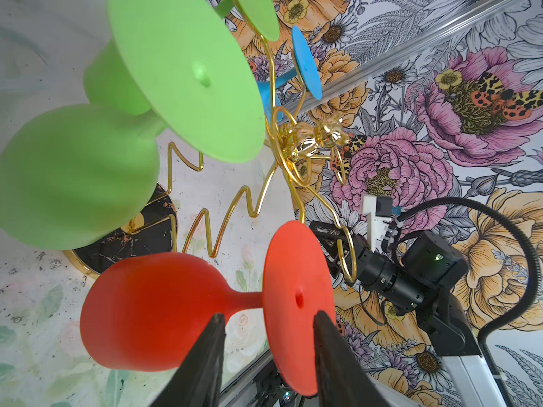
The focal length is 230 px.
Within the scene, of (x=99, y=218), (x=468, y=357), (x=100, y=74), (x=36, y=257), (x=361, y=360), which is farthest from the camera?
(x=361, y=360)

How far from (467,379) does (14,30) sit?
78.3 centimetres

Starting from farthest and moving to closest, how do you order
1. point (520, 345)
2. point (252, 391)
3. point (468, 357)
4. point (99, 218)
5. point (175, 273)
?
point (520, 345) → point (252, 391) → point (468, 357) → point (175, 273) → point (99, 218)

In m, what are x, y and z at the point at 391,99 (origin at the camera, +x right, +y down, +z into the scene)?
(0.401, -0.325, 0.758)

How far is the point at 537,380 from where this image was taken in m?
0.570

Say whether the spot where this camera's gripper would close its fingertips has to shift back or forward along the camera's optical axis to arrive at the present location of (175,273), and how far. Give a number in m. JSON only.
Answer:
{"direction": "forward", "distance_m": 0.063}

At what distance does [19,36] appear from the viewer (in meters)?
0.287

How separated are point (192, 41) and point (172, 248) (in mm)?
345

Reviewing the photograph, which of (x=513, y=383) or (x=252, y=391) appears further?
(x=513, y=383)

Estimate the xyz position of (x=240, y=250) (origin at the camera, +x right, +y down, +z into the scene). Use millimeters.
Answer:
(-76, 103, 549)

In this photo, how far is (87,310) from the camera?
17.0 centimetres

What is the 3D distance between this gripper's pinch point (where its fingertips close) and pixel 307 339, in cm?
3.3

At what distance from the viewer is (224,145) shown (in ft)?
0.300

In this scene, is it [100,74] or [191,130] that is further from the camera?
[100,74]

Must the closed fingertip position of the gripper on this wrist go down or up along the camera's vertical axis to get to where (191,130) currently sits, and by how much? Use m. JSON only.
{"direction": "up", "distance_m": 0.072}

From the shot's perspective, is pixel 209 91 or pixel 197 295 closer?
pixel 209 91

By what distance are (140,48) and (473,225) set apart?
83.3 centimetres

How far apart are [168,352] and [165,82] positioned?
0.473 feet

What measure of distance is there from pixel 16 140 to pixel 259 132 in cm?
13.2

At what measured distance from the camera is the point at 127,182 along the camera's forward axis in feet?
0.424

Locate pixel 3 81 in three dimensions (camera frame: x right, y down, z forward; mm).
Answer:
(-318, -135, 266)

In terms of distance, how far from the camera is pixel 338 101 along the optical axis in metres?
0.855

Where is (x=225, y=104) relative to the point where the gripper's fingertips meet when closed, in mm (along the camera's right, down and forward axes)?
(-19, -89, 5)

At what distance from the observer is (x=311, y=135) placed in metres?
0.183

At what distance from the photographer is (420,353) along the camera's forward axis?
69.1 cm

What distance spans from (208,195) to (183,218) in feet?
0.278

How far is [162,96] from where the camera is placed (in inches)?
2.83
